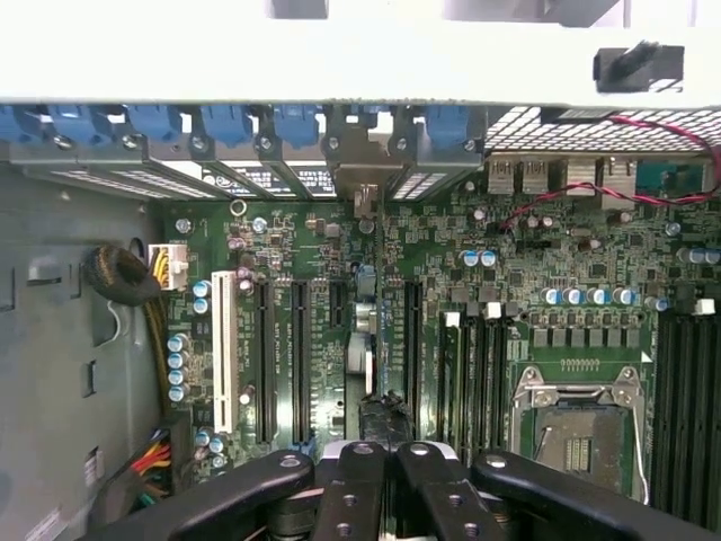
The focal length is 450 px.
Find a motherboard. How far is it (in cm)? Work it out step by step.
Location: (507, 335)
Endpoints: (169, 317), (663, 339)
Apparent size = sqrt((663 - 169)^2 + (339 - 317)^2) = 494 px
Physical size ≈ 27.7 cm
Distance from the camera = focal length * physical size / apparent size = 450 * 27.7 / 494 = 25.2 cm
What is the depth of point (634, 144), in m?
0.194
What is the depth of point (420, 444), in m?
0.116
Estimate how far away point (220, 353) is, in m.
0.236
